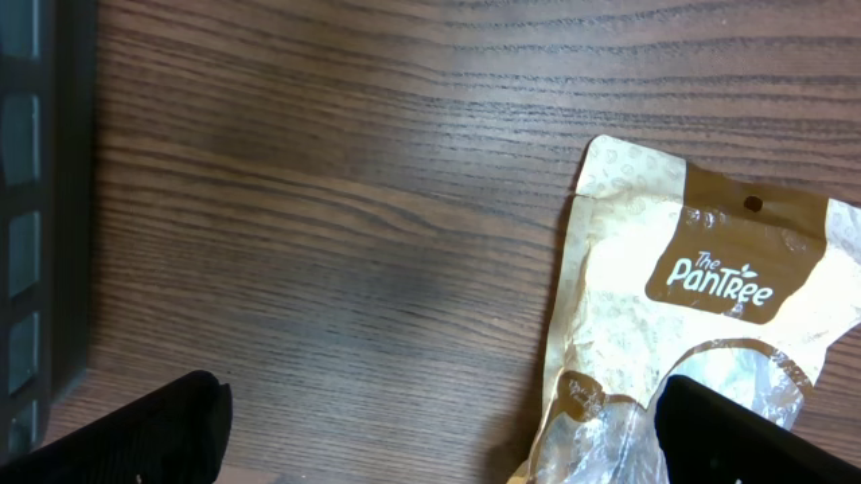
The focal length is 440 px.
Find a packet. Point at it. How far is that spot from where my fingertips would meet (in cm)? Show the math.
Where the fingertips would meet: at (427, 397), depth ~ 9.5 cm
Packet: at (709, 293), depth ~ 19.5 cm
Forward = object depth - fingertip depth = 19.5 - 9.5 = 10.0 cm
Right of the fingertips ~ 12.6 cm
Down from the fingertips ~ -1.1 cm
Distance = sqrt(forward**2 + right**2 + down**2) = sqrt(10.0**2 + 12.6**2 + (-1.1)**2) = 16.1 cm
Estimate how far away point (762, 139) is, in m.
0.19
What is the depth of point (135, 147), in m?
0.18
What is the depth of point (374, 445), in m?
0.23
